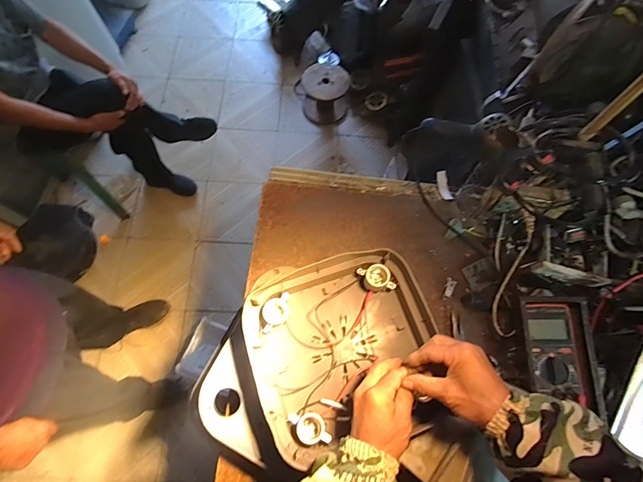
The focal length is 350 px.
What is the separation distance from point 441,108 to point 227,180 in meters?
0.92

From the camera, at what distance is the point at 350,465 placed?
15.36 inches

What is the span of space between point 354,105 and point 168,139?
3.177 feet

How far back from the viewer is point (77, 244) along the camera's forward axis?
1333mm

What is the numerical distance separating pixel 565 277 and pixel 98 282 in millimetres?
1476

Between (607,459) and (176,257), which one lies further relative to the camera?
(176,257)

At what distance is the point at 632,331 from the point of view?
2.103ft

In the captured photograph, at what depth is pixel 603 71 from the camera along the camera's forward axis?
64.5cm

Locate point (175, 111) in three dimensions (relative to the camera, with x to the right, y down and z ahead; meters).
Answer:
(-0.688, -0.614, 1.662)

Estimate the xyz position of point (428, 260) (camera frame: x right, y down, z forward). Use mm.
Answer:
(211, 38, 694)

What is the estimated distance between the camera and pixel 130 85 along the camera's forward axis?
1.09 metres

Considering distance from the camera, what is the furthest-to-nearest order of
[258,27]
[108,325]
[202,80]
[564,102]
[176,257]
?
[258,27], [202,80], [176,257], [108,325], [564,102]

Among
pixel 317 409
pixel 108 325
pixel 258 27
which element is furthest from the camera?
pixel 258 27

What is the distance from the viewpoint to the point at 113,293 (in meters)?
1.32

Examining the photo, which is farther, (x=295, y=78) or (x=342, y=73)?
(x=295, y=78)

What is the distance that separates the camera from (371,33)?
1.56 meters

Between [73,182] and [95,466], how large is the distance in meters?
1.09

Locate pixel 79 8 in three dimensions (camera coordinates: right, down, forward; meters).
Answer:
(-0.948, -0.910, 1.376)

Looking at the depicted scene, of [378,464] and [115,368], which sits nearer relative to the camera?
[378,464]

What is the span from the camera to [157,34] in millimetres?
1897

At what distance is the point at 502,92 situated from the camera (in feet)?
2.69

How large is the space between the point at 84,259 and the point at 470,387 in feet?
4.70

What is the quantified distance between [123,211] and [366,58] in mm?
1271
